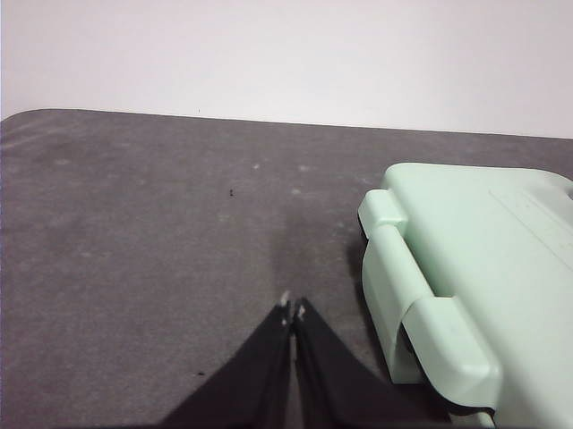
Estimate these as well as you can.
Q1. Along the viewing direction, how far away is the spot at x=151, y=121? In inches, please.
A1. ~25.6in.

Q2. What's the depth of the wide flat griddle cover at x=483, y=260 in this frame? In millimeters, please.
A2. ~231mm.

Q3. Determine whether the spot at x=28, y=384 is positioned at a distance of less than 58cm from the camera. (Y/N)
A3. Y.

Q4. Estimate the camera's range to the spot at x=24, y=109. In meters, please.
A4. ~0.655m.

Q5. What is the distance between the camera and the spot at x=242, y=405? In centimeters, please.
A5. ~7.1cm.

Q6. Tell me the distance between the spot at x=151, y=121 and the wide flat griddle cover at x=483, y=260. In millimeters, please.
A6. ~563mm.

